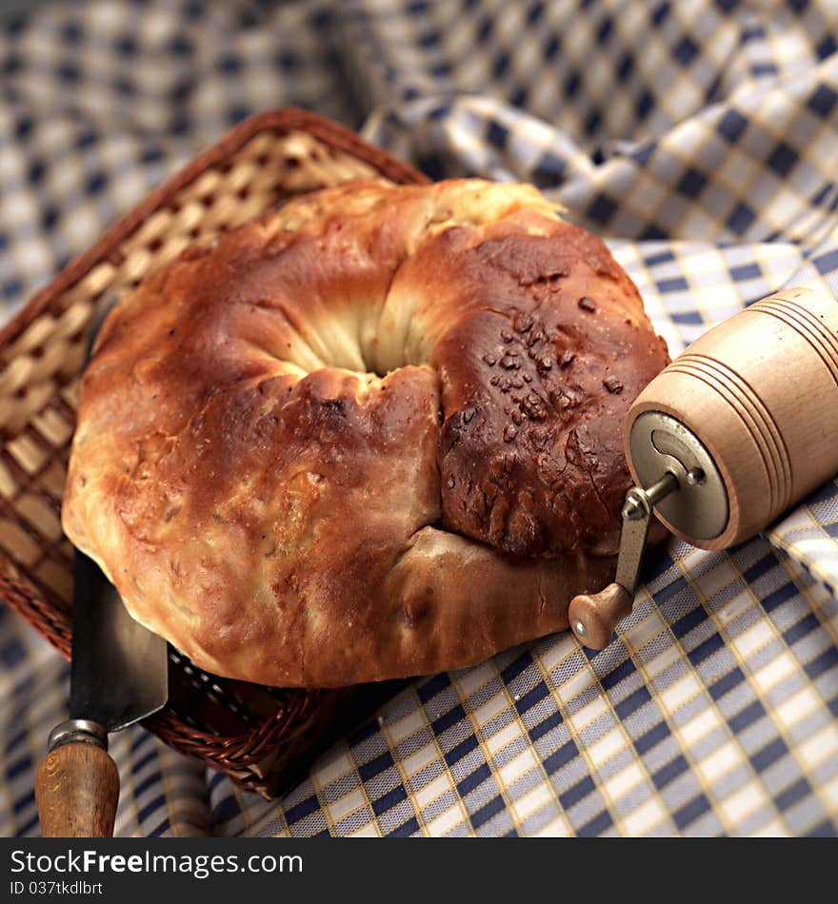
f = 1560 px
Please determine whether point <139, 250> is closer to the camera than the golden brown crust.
no
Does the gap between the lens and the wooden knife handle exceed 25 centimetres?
yes
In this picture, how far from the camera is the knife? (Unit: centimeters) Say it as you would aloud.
sixty-one centimetres
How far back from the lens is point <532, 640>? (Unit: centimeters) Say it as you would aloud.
fifty-eight centimetres
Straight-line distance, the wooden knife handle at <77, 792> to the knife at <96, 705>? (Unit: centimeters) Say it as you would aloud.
four centimetres
